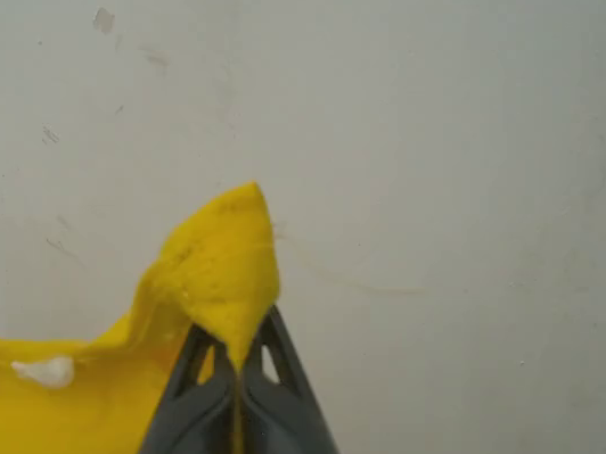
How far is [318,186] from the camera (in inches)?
16.07

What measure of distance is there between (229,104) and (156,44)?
7.0 centimetres

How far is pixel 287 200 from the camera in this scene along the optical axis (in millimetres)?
415

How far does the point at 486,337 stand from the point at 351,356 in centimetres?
9.8

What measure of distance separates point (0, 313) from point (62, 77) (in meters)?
0.23

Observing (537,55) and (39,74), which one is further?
(39,74)

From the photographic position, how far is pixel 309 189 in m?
0.41

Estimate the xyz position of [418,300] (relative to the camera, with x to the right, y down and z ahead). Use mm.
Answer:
(82, 54, 415)

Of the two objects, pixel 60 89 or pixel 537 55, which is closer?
pixel 537 55

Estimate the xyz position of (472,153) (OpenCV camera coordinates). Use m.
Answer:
(0.110, -0.048, 0.385)

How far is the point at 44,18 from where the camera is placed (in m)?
0.42

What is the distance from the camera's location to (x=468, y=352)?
16.49 inches

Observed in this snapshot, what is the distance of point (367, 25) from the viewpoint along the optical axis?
37.6 cm

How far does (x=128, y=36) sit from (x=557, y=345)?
379 mm

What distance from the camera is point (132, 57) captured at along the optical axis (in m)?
0.41

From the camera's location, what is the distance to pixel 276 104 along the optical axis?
0.40 metres

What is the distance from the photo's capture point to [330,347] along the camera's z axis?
0.44m

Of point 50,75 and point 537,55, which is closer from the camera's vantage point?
point 537,55

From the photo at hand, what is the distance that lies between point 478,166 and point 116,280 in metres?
0.29

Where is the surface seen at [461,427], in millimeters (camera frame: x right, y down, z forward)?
(119, 152, 437)

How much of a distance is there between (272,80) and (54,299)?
0.891 ft
